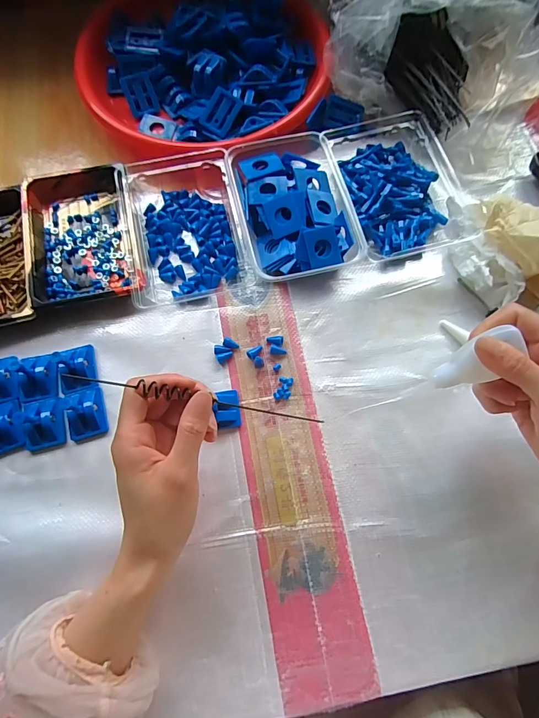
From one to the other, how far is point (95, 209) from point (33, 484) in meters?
0.295

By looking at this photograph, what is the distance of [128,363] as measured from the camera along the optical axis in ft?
1.261

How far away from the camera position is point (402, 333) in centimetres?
39.2

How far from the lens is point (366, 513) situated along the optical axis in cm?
33.8

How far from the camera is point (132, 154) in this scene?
47.3 cm

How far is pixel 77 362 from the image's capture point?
0.367 meters

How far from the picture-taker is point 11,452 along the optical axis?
358 mm

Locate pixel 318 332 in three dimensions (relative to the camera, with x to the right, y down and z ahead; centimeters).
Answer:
(4.9, -2.6, 39.3)

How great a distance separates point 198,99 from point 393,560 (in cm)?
54.3

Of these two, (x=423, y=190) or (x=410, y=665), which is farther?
(x=423, y=190)

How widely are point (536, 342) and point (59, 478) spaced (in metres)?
0.400

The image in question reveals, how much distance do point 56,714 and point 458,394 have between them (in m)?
0.375

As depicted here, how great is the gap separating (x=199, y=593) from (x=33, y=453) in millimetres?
193

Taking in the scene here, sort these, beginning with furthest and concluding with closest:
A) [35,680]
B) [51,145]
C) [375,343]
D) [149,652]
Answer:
[51,145], [375,343], [149,652], [35,680]

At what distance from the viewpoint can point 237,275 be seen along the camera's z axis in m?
0.414

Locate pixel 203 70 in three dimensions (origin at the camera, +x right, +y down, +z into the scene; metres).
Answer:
(-0.076, -0.334, 0.454)

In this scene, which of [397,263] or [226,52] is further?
[226,52]

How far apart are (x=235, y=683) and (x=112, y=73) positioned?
25.57 inches

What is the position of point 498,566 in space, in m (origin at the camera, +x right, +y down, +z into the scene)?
(0.189, 0.172, 0.324)

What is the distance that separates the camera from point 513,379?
263 mm

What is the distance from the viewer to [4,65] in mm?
525

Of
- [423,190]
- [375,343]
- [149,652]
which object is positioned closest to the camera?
[149,652]

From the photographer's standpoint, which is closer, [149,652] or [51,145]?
[149,652]
